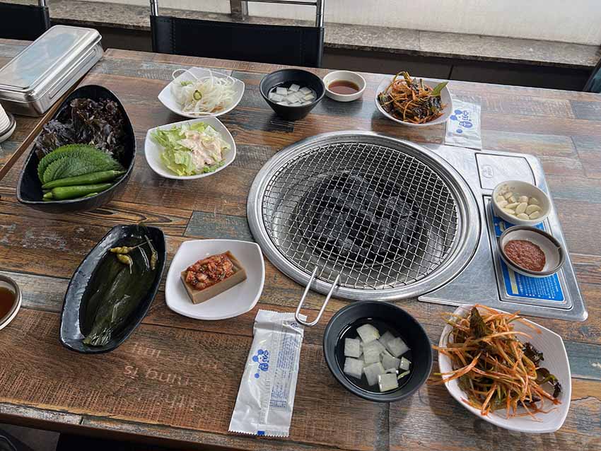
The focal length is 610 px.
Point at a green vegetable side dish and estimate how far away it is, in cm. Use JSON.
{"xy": [117, 290], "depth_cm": 81.1}
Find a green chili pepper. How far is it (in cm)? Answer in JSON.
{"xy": [84, 179], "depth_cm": 89.1}
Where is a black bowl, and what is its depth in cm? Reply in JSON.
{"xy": [85, 276], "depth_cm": 81.4}
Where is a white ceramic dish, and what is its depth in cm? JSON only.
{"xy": [550, 362], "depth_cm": 73.7}
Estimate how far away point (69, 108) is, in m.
1.001
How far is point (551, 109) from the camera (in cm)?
114.2
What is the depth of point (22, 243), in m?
0.874
